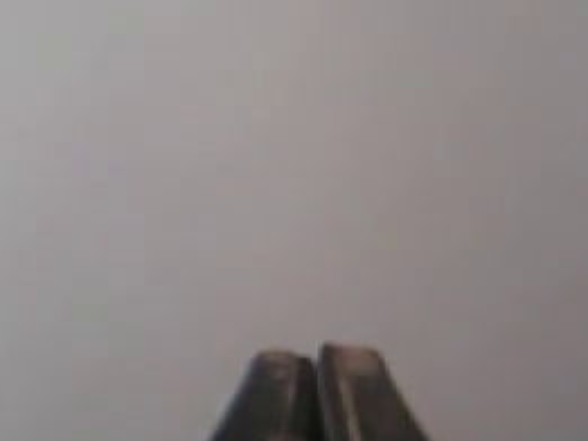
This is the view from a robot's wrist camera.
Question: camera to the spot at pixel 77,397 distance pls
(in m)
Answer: 0.875 meters

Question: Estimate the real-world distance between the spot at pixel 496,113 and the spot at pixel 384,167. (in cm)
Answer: 11.2 centimeters

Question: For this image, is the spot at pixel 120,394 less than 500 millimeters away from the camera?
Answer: no

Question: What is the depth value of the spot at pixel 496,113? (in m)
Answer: 0.948 meters

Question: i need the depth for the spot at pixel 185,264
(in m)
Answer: 0.896 meters

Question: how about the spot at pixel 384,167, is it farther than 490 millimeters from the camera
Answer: yes

